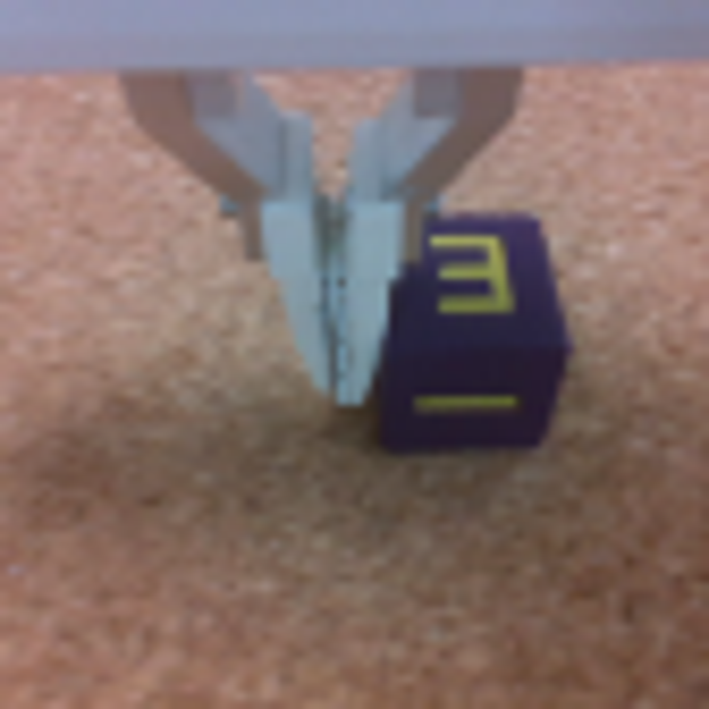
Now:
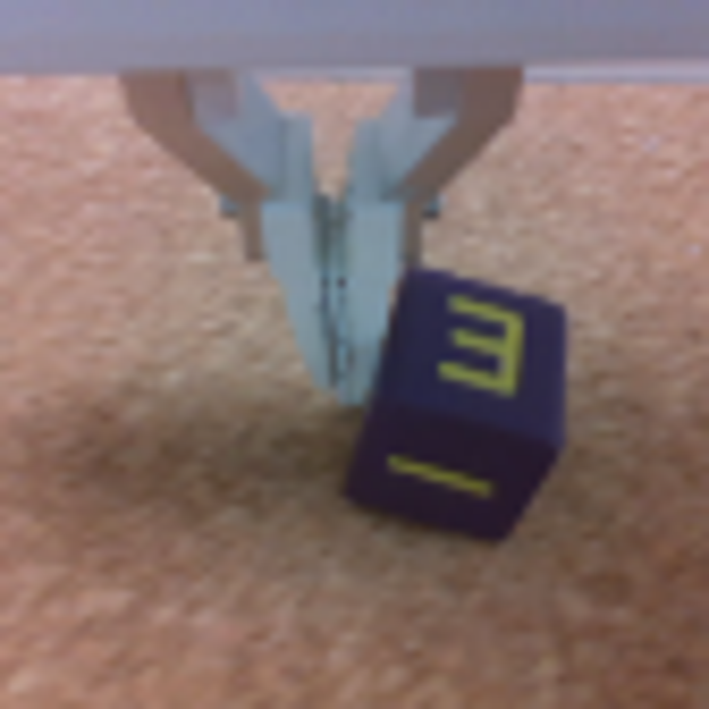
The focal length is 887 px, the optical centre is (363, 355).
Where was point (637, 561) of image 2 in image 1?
out of view
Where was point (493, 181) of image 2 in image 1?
out of view
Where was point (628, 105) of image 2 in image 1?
out of view
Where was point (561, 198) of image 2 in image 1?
out of view
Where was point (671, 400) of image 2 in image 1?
out of view
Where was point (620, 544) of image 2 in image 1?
out of view
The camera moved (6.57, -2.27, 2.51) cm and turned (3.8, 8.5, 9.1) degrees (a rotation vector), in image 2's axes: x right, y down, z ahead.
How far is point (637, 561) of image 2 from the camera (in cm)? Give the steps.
Match in image 1: out of view, so can't triangulate
Estimated depth ≈ 17.3 cm
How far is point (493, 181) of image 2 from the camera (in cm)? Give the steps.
Match in image 1: out of view, so can't triangulate
Estimated depth ≈ 25.8 cm
